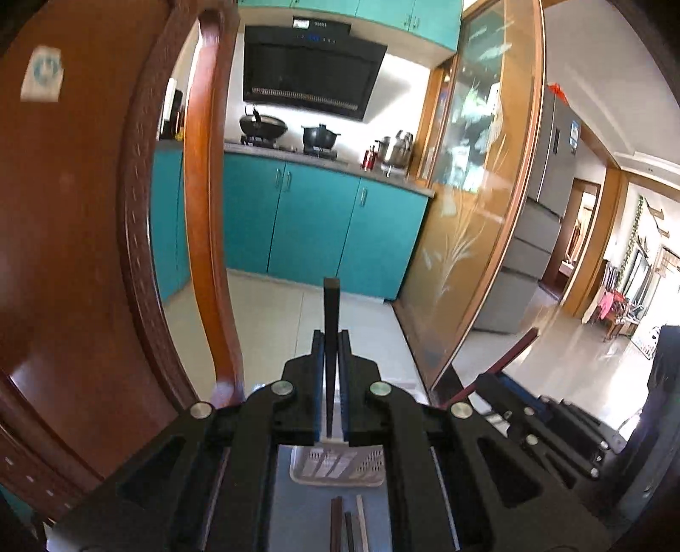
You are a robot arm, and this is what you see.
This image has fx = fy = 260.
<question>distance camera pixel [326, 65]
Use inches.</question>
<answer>50.0 in from the camera.</answer>
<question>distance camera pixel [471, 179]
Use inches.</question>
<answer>40.6 in from the camera.</answer>
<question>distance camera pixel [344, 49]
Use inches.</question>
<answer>45.4 in from the camera.</answer>
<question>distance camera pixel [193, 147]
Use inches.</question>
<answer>7.5 in from the camera.</answer>
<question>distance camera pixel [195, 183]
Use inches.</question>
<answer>8.0 in from the camera.</answer>
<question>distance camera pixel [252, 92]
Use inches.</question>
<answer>57.3 in from the camera.</answer>
